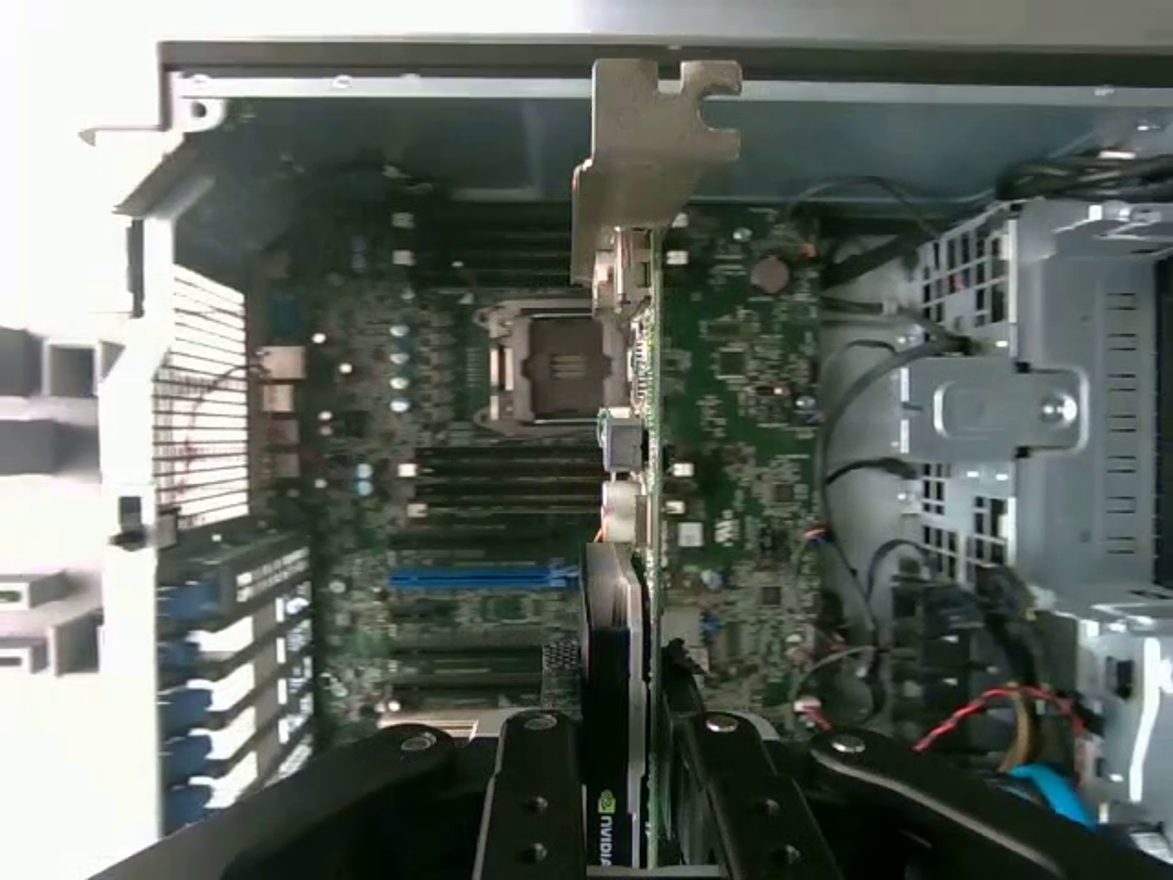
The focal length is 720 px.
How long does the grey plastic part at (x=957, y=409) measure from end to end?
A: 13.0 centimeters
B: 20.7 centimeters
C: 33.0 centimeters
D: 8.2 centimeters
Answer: D
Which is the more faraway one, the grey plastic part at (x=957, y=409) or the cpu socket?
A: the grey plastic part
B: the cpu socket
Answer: B
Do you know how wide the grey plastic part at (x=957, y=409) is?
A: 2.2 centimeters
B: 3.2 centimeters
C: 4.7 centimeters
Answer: C
